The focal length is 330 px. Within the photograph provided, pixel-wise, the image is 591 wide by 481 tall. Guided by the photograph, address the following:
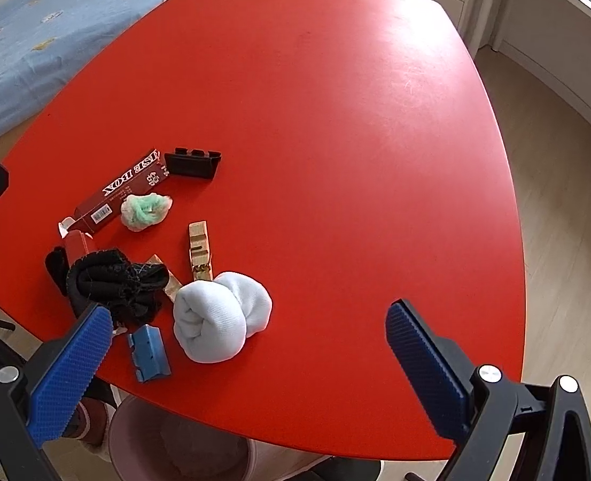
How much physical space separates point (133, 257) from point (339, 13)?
45.4 cm

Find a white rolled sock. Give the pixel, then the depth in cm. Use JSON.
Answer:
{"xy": [220, 316], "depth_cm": 15.4}

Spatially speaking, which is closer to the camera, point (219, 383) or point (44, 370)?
point (44, 370)

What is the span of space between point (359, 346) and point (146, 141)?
24.5 centimetres

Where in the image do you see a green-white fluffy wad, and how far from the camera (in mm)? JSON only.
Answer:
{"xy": [145, 211], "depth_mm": 212}

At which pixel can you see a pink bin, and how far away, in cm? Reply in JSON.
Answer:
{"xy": [184, 455], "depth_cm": 49.8}

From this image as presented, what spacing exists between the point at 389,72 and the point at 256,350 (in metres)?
0.32

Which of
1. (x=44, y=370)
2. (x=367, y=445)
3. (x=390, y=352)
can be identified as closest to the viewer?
(x=44, y=370)

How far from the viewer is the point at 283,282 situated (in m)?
0.21

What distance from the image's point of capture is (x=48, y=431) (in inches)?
2.19

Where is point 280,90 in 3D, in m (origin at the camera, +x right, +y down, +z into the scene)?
(-0.012, -0.151, 0.308)

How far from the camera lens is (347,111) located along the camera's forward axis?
295mm

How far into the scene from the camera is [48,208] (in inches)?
8.94

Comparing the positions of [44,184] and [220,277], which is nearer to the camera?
[220,277]

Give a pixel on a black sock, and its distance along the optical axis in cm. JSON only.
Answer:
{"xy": [118, 282], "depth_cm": 15.7}

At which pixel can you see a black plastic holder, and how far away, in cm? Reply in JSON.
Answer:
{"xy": [192, 161], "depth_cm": 24.0}

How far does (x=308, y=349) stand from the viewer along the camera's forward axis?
0.19 m

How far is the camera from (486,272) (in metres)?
0.22

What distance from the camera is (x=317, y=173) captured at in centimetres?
25.6

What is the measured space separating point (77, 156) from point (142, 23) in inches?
12.24

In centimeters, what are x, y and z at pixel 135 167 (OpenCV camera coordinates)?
(-12.4, -5.6, 23.2)

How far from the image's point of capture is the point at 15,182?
23.8cm
